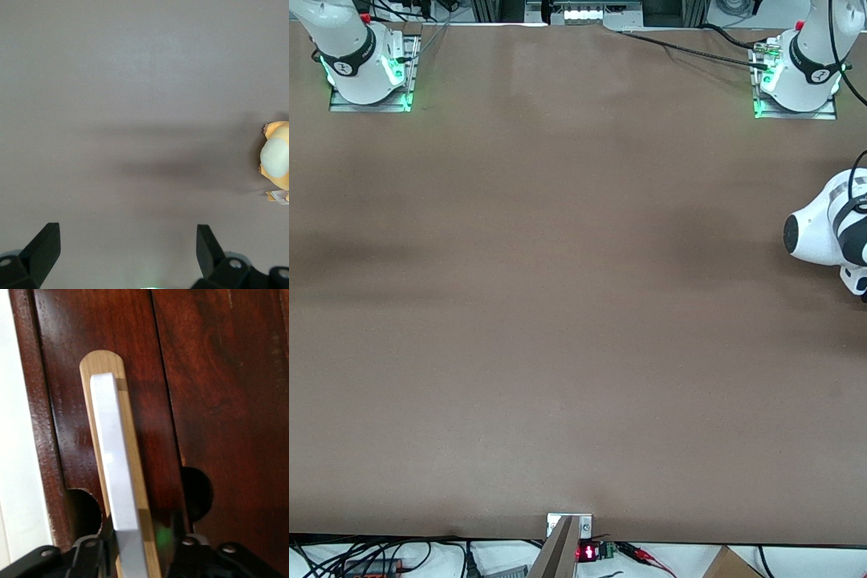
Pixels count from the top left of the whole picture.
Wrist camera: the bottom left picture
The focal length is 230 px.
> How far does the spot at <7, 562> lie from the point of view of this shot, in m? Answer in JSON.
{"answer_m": 0.158}
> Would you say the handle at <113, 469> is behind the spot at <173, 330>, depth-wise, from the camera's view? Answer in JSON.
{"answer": false}
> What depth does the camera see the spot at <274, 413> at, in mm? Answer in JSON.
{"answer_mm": 162}
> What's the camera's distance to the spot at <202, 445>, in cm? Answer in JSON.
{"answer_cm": 16.0}
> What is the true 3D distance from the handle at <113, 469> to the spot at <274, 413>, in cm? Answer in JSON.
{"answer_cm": 12.0}
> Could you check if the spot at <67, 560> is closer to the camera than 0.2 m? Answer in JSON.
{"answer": true}
